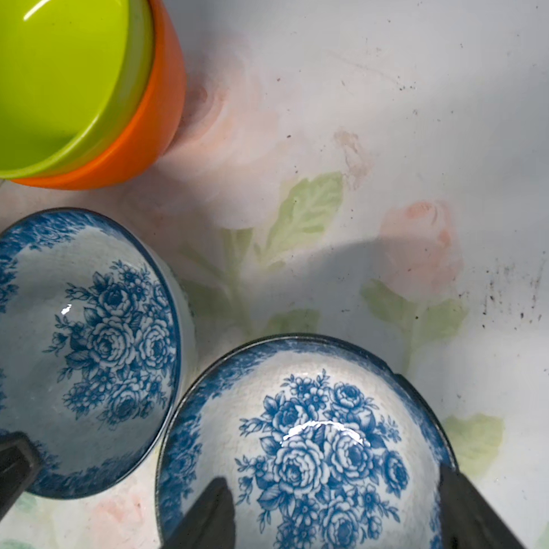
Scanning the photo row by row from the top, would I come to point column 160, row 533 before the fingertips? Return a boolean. false
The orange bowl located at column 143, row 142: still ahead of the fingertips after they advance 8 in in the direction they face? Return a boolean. false
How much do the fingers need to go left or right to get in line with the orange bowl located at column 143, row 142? left by 3.4 in
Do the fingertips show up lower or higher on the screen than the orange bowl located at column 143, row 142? lower
